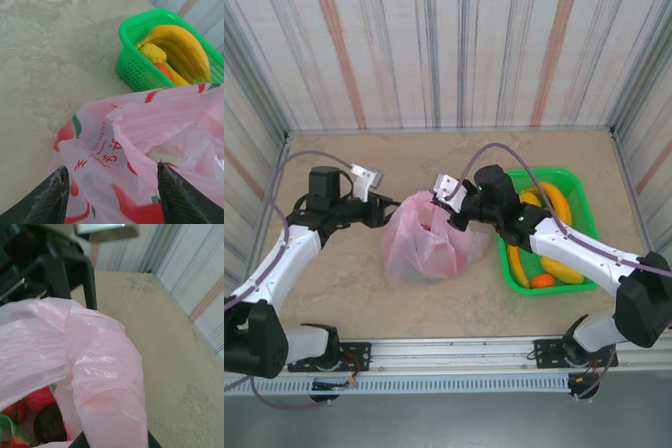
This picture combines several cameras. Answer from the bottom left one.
Q: Please determine whether point x=18, y=279 is closer to the camera than the twisted pink handle strip at x=106, y=378. Yes or no?
A: no
Q: Find the depth of point x=190, y=290. Say it as you would aloud.
A: sixty-two centimetres
Q: Which one's further back, point x=72, y=249 or point x=173, y=302?
A: point x=173, y=302
Q: the depth at point x=137, y=301? Say it as you would aloud.
A: fifty-eight centimetres
